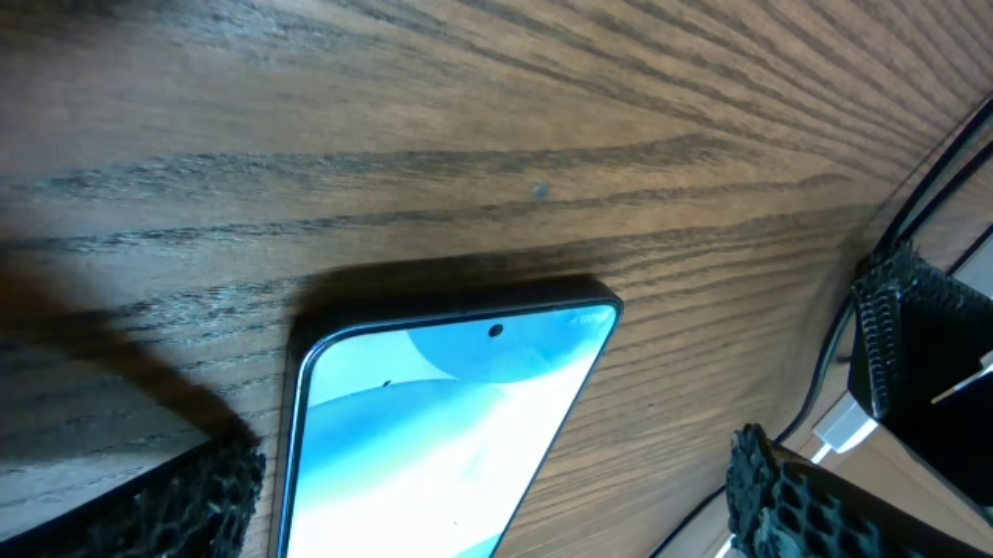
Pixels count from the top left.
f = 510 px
teleop check: sideways distance from claw to the phone?
Answer:
11 mm to the left, more or less.
In the gripper's own coordinates, how far up or down is the phone from its approach axis?
Answer:
9 mm up in the tool frame.
